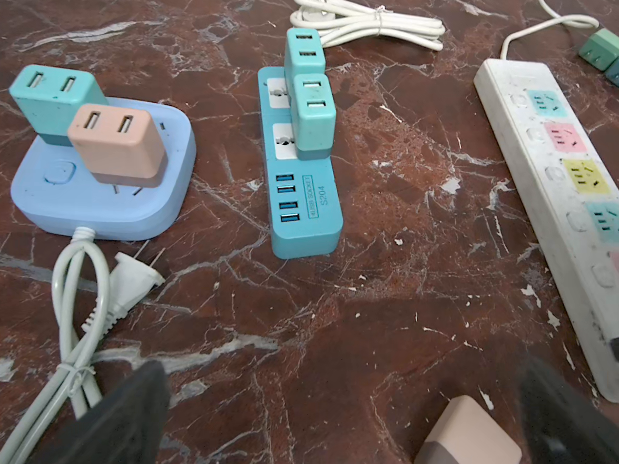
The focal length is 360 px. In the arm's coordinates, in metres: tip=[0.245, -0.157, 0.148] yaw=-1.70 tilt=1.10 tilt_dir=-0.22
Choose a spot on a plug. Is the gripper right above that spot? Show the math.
Plug: at (51, 92)
Spot straight below the gripper: (295, 423)
Error right in the image ≈ -0.162 m
Error up in the image ≈ 0.149 m
Image right, in the arm's axes = (cos(yaw), sin(yaw)) = (cos(-1.70), sin(-1.70)) = (-0.129, -0.992)
Image up, in the arm's axes = (-sin(yaw), cos(yaw)) = (0.992, -0.129)
Move = error right × image right + error up × image up = -0.162 × (-0.129, -0.992) + 0.149 × (0.992, -0.129) = (0.169, 0.141) m
Target = tip + move = (0.245, -0.157) + (0.169, 0.141) = (0.414, -0.016) m
Distance to move = √(0.169² + 0.141²) = 0.220 m
Lined up (within 0.02 m)? 0.220 ≥ 0.02, so no
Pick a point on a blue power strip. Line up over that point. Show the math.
Blue power strip: at (307, 222)
Spot straight below the gripper: (295, 423)
Error right in the image ≈ -0.002 m
Error up in the image ≈ 0.107 m
Image right, in the arm's axes = (cos(yaw), sin(yaw)) = (cos(-1.70), sin(-1.70)) = (-0.129, -0.992)
Image up, in the arm's axes = (-sin(yaw), cos(yaw)) = (0.992, -0.129)
Move = error right × image right + error up × image up = -0.002 × (-0.129, -0.992) + 0.107 × (0.992, -0.129) = (0.106, -0.012) m
Target = tip + move = (0.245, -0.157) + (0.106, -0.012) = (0.351, -0.169) m
Distance to move = √(0.106² + (-0.012)²) = 0.107 m
Lined up before the move (within 0.02 m)? 0.107 ≥ 0.02, so no
